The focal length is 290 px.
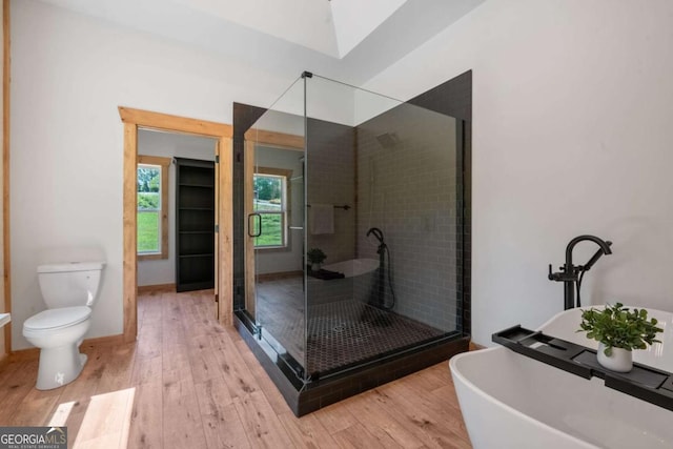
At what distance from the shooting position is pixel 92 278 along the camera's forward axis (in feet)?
7.67

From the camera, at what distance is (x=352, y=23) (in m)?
2.70

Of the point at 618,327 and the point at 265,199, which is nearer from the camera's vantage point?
the point at 618,327

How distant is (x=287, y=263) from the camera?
8.75 feet

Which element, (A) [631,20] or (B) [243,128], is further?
(B) [243,128]

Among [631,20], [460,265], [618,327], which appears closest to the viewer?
[618,327]

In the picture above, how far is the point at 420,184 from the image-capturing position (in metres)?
2.81

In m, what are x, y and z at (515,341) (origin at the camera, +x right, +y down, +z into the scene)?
(0.69, 0.45, 1.13)

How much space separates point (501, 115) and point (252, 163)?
88.8 inches

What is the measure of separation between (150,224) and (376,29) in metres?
4.15

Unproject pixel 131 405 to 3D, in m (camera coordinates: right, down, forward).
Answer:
(-1.19, 1.06, 1.72)

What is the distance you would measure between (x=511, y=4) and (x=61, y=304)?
400 centimetres

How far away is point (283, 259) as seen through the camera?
272 centimetres

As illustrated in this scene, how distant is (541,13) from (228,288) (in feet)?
11.2

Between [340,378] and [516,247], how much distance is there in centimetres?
151

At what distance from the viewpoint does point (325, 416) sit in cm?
162

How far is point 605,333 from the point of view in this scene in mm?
995

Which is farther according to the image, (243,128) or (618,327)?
(243,128)

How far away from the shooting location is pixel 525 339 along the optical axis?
1.16 metres

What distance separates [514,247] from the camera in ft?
6.91

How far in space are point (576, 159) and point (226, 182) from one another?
2887 millimetres

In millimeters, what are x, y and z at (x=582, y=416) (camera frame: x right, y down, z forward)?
(943, 739, 1129)

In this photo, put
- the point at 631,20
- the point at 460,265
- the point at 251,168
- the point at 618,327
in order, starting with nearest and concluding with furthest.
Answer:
the point at 618,327
the point at 631,20
the point at 460,265
the point at 251,168
